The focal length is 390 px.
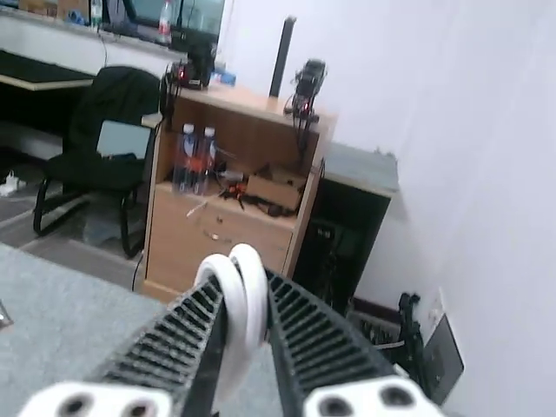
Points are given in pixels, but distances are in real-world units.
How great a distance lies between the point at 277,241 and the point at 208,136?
1.402 feet

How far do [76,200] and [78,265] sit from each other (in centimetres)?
53.4

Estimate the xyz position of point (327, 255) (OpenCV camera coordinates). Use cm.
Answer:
(18.0, 19.9, 166.1)

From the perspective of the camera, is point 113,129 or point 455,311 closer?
point 455,311

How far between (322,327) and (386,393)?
0.083ft

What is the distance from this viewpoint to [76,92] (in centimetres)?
208.9

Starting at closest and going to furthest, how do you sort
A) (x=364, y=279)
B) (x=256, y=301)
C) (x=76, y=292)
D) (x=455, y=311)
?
(x=256, y=301) → (x=76, y=292) → (x=455, y=311) → (x=364, y=279)

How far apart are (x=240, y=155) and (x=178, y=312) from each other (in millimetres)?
1365

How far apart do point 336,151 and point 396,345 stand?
816mm

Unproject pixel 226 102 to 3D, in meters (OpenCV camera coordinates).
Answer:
(-0.179, -0.326, 1.204)

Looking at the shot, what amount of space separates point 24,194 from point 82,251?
0.655 meters

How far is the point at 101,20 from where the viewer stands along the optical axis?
2049 millimetres

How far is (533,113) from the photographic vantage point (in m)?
1.190

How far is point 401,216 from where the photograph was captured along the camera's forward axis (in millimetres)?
1701

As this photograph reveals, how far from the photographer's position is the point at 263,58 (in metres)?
1.680

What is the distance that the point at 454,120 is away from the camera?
150.4 cm

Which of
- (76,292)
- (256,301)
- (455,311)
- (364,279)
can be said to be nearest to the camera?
(256,301)

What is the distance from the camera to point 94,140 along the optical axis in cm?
200.3

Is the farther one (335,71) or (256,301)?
(335,71)

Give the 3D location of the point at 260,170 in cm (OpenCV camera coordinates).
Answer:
(-9.0, -14.1, 143.6)

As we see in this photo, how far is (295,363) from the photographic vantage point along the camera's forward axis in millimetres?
90

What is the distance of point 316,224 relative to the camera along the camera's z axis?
1615 mm

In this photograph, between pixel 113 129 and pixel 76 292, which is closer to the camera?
pixel 76 292
